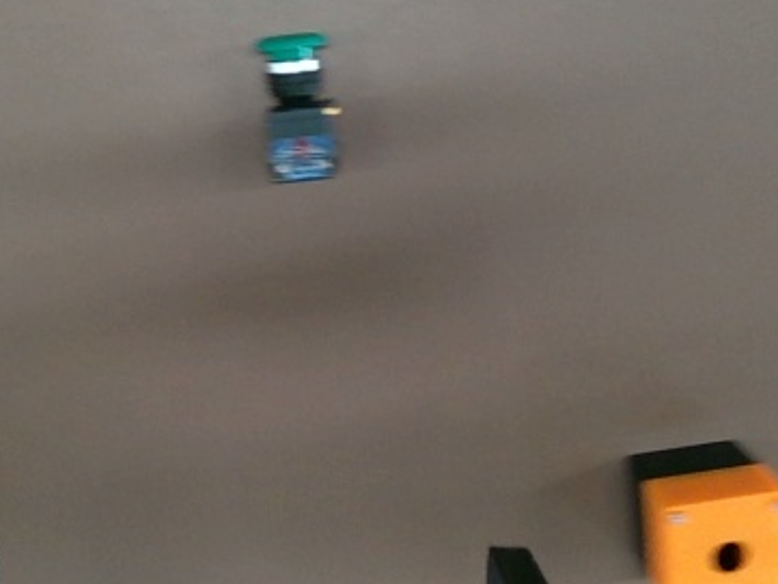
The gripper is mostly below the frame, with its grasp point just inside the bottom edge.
| forward end effector travel left to the green-capped button | 0.30 m |
| forward end effector travel left to the orange box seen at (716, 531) | 0.30 m |
| L/R of the orange box w.r.t. gripper | right |
| the green-capped button in-plane gripper correction | right by 0.01 m and up by 0.11 m |
